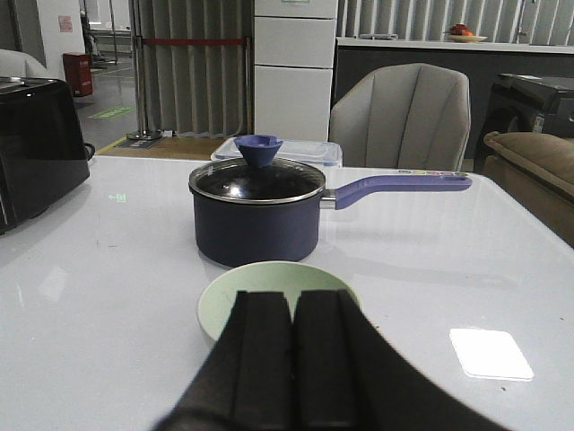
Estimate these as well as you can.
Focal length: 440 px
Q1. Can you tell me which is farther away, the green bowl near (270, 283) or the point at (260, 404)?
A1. the green bowl near (270, 283)

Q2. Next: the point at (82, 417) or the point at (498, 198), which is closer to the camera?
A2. the point at (82, 417)

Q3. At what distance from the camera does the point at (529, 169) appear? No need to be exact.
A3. 149 centimeters

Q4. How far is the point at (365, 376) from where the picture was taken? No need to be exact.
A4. 8 centimeters

